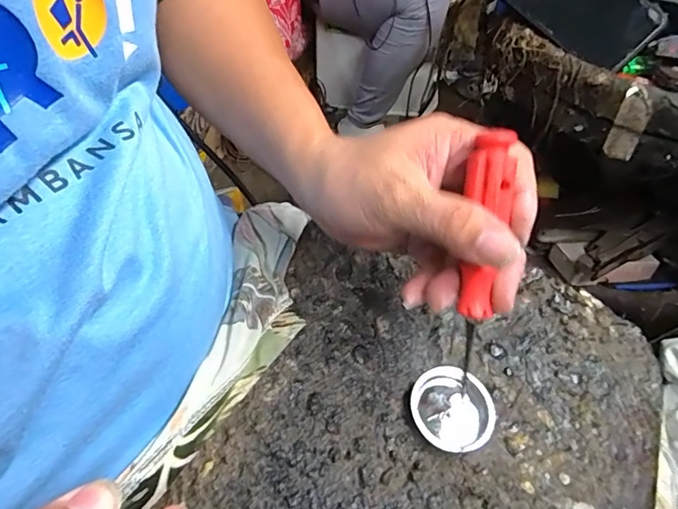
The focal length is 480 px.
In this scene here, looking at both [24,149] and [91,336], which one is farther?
[91,336]

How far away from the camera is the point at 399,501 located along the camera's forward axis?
256 mm

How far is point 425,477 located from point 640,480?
0.125 m

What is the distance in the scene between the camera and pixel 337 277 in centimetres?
32.8

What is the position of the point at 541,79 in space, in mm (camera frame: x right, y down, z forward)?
(199, -172, 456)

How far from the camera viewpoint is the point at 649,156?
422 mm

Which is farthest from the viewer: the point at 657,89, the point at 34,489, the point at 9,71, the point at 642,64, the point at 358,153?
the point at 642,64

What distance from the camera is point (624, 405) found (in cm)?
30.4

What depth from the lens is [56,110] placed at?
18.1 cm

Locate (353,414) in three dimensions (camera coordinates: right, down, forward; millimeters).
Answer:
(8, 90, 281)

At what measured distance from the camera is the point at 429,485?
0.262 metres

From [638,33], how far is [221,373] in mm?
459

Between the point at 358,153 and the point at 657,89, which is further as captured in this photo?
the point at 657,89

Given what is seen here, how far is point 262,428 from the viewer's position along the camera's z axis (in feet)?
0.885

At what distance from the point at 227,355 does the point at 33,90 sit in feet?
0.529

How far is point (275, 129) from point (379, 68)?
0.823 m

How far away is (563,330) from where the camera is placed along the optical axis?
1.057 feet

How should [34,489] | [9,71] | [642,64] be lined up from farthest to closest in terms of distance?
1. [642,64]
2. [34,489]
3. [9,71]

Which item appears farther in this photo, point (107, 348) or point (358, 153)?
point (358, 153)

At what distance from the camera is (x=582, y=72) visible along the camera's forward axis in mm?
422

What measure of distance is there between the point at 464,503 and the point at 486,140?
18.6 cm

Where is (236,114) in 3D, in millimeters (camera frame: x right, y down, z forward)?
(-67, -92, 305)

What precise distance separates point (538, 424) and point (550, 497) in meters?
0.038
